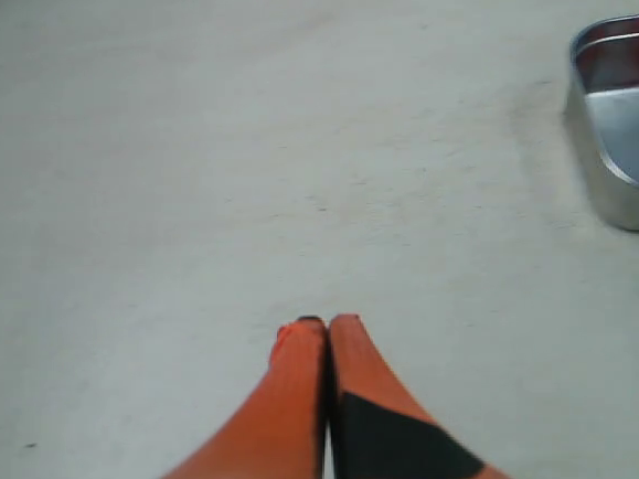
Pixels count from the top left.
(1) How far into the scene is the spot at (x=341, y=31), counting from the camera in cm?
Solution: 50.8 cm
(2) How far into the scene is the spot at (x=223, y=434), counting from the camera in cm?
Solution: 7.5 cm
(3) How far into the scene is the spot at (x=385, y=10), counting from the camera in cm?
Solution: 51.3 cm
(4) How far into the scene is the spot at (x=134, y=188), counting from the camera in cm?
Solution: 45.1 cm
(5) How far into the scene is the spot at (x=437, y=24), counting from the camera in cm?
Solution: 49.3 cm
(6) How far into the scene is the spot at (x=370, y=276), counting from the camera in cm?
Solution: 38.2 cm
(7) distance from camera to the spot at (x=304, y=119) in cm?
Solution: 46.1 cm
